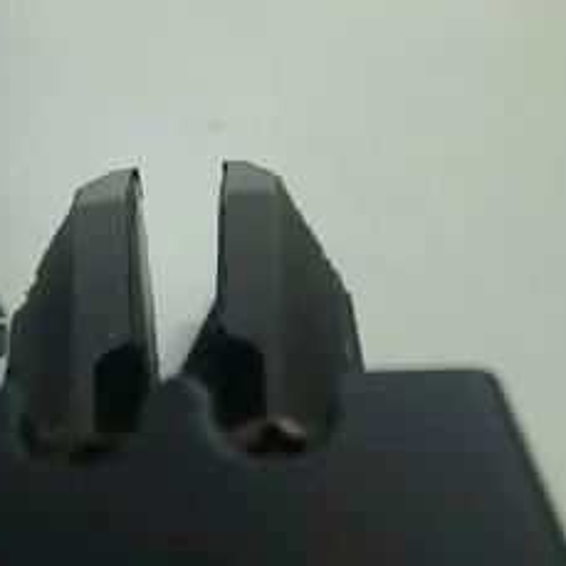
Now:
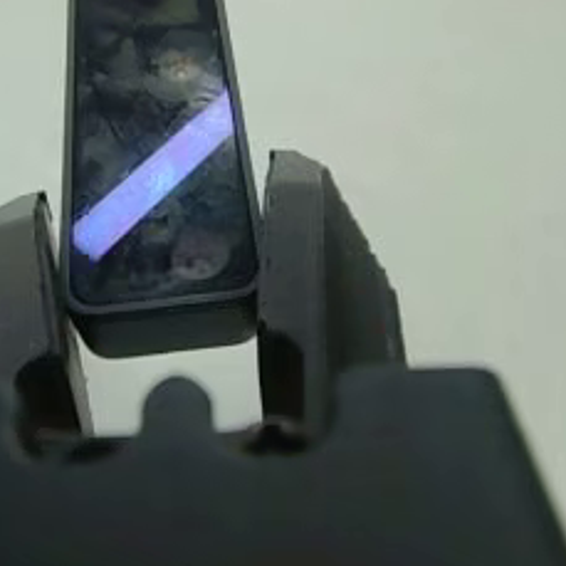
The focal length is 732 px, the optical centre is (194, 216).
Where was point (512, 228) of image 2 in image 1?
[519, 360]
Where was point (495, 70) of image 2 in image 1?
[560, 219]
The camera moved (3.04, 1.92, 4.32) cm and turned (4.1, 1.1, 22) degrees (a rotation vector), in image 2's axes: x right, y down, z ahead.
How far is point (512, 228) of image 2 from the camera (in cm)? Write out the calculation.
Match in image 1: (519, 360)
Lens distortion: small
With the camera's turn undone = (519, 360) rotated by (-4.1, -1.1, -22) degrees = (546, 282)
Parallax in y = 282 - 228 = 54 px
Pixels from centre = 282 - 216 = 66 px
Depth = (focal length * move down - pixels from centre * move ahead) / parallax = (732 * 1.92 - 66 * 4.32) / 54 = (1405.44 - 285.12) / 54 = 1120.32 / 54 = 20.7 cm
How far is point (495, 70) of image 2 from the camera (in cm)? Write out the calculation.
Match in image 1: (560, 219)
Lens distortion: small
With the camera's turn undone = (560, 219) rotated by (-4.1, -1.1, -22) degrees = (526, 137)
Parallax in y = 137 - 70 = 67 px
Pixels from centre = 137 - 216 = -79 px
Depth = (focal length * move down - pixels from centre * move ahead) / parallax = (732 * 1.92 - (-79) * 4.32) / 67 = (1405.44 - (-341.28)) / 67 = 1746.72 / 67 = 26.1 cm
